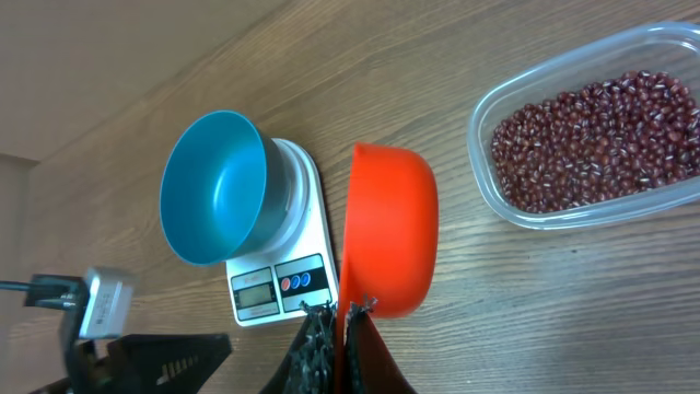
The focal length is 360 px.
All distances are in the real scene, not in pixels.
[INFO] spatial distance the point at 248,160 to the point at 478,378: 0.34 m
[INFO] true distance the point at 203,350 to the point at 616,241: 0.34 m
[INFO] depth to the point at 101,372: 0.23 m
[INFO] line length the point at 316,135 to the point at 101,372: 0.31 m
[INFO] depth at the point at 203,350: 0.29 m
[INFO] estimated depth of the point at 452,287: 0.33 m
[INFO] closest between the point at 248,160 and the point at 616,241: The point at 616,241
